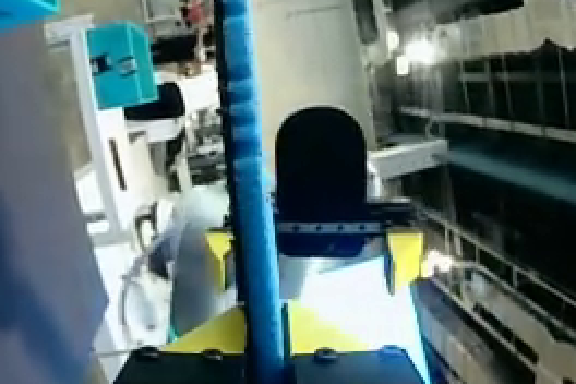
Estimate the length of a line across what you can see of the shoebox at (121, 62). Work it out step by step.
Actual span ≈ 28.0 cm
Edge pixels: (115, 25), (128, 105)
Apparent span = sqrt((128 - 115)^2 + (105 - 25)^2) = 81 px
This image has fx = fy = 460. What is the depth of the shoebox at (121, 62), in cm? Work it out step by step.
Distance from the camera = focal length * actual span / apparent span = 460 * 28.0 / 81 = 159.0 cm
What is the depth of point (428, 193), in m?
8.65
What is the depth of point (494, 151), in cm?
690.8
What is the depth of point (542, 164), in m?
5.88
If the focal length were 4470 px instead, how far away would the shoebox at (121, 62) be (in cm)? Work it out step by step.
Distance from the camera = focal length * actual span / apparent span = 4470 * 28.0 / 81 = 1545.2 cm
